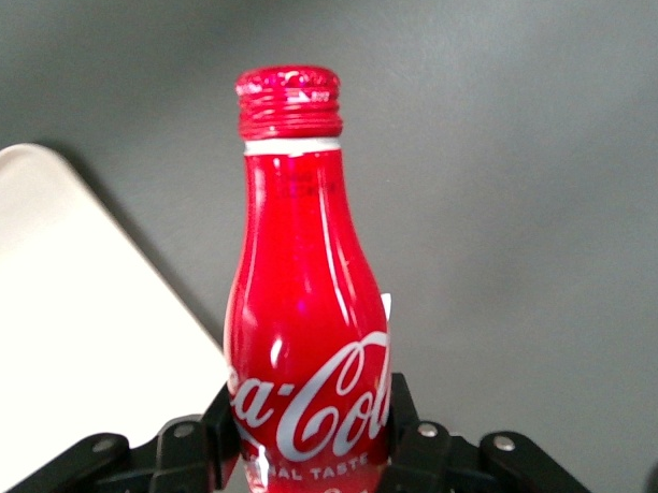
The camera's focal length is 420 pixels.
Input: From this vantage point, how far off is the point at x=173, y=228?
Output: 349 mm
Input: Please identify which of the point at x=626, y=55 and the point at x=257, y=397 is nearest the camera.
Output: the point at x=257, y=397
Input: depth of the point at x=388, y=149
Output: 331 mm
